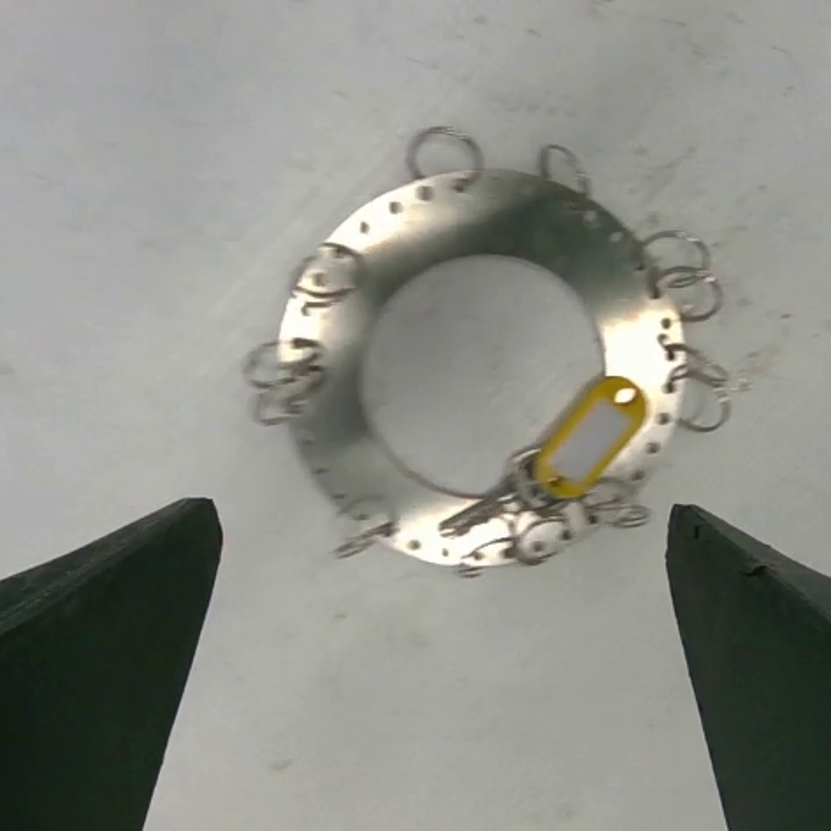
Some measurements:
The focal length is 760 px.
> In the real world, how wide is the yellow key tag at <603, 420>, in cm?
2.4
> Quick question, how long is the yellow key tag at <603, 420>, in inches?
1.9
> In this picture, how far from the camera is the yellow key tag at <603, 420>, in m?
0.271
